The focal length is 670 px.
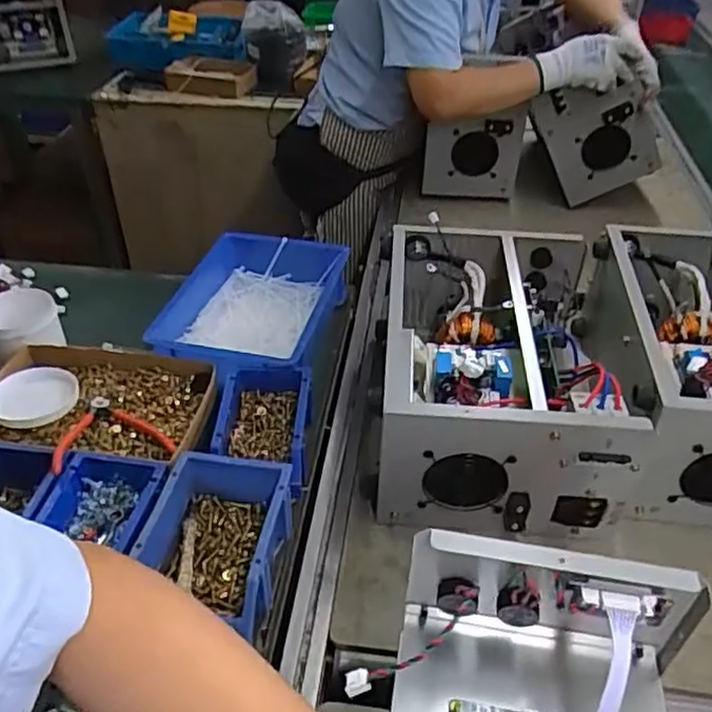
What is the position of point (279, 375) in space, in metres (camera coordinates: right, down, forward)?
(-0.092, 0.024, 0.811)

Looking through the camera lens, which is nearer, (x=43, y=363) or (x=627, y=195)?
(x=43, y=363)

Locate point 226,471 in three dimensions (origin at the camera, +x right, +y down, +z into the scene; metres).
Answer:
(-0.135, 0.121, 0.702)

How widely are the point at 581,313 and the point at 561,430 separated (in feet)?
1.410

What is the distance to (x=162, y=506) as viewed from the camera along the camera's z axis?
689mm

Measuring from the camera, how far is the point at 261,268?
105.5cm

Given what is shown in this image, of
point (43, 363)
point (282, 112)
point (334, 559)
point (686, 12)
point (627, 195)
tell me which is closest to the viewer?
point (334, 559)

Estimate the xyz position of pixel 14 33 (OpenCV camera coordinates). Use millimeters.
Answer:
(-956, -903, 1875)

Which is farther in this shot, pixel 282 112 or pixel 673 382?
pixel 282 112

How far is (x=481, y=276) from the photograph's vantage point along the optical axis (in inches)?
35.12

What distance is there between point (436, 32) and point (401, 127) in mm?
174

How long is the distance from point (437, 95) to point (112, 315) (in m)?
0.643

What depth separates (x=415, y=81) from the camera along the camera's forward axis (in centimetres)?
108.0

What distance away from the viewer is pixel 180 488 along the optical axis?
0.697 meters

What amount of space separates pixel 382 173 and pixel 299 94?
0.527 metres

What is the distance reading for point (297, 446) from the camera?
73.3cm

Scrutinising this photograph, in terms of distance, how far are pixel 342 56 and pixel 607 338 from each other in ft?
2.356

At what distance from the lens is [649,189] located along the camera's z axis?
1.365 metres

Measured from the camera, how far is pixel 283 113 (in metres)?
1.635

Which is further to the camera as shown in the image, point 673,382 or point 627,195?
point 627,195

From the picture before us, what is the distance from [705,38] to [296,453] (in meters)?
2.180

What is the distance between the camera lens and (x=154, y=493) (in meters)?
0.685

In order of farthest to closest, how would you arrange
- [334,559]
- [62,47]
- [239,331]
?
[62,47], [239,331], [334,559]
